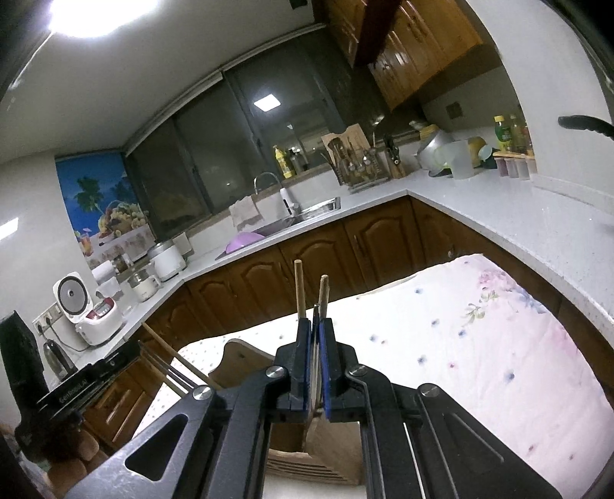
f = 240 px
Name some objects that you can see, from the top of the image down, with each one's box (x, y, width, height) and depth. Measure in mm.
white plastic container: [434, 140, 41, 40], 793 mm
yellow bottle: [274, 145, 21, 33], 1567 mm
white plastic container: [495, 157, 14, 20], 615 mm
white faucet: [254, 171, 46, 45], 1543 mm
purple plastic basin: [225, 232, 40, 22], 1461 mm
white rice cooker: [147, 240, 40, 42], 1523 mm

